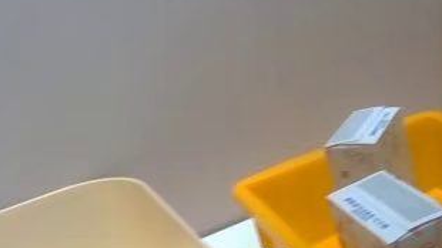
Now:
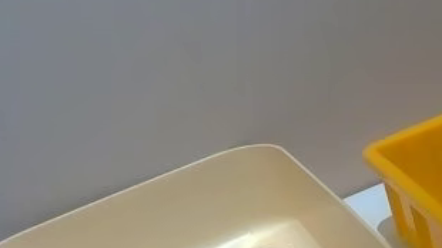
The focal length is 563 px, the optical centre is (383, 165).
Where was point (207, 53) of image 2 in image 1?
[55, 76]
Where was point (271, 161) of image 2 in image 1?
[129, 196]
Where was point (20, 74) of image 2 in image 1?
out of view
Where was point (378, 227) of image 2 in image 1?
out of view
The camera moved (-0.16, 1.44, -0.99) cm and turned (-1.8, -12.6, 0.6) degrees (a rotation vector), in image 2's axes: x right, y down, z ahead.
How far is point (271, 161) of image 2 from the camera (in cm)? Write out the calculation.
Same point in image 1: (129, 196)
Lens distortion: small
With the camera's turn undone = (129, 196) rotated by (1.8, 12.6, -0.6) degrees = (267, 179)
Parallax in y = 179 - 161 = 18 px
Pixels from centre = 179 - 165 = 14 px
Depth = (focal length * move down - pixels from centre * move ahead) / parallax = (563 * 1.44 - 14 * (-0.99)) / 18 = (810.72 - (-13.86)) / 18 = 824.58 / 18 = 45.8 cm
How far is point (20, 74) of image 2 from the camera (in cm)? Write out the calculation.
Same point in image 1: out of view, so can't triangulate
Depth ≈ 39.0 cm
